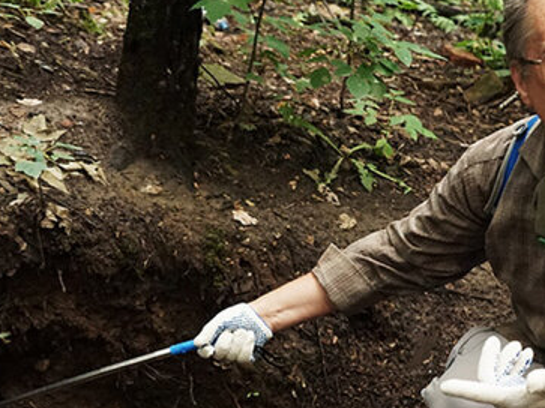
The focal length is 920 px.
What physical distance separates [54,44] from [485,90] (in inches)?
84.4

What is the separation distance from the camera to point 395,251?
2.64m

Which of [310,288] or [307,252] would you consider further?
[307,252]

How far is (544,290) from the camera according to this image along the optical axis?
2446mm

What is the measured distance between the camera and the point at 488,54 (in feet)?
16.2

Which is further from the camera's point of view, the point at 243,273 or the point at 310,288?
the point at 243,273

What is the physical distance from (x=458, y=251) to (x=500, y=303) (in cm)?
98

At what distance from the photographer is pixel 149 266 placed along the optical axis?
3224mm

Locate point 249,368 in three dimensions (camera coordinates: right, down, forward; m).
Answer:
(-0.08, 0.58, 3.21)

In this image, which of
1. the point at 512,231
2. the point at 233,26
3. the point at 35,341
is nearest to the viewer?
the point at 512,231

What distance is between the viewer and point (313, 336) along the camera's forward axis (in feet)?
10.8

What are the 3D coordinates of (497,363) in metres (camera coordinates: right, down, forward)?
(0.53, 0.38, 2.13)

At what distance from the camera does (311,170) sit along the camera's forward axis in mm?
3747

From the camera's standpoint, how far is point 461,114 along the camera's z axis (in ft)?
14.9

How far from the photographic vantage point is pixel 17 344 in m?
3.21

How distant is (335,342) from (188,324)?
0.54 m

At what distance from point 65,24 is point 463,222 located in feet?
7.37

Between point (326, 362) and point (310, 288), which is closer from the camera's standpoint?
point (310, 288)

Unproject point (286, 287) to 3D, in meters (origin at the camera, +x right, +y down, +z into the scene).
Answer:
(0.04, 0.24, 2.66)

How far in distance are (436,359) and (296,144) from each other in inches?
42.1

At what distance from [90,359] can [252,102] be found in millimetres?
1283

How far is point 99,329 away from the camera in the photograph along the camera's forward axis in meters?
3.28

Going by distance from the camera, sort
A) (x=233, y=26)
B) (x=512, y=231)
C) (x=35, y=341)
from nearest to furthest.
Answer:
1. (x=512, y=231)
2. (x=35, y=341)
3. (x=233, y=26)
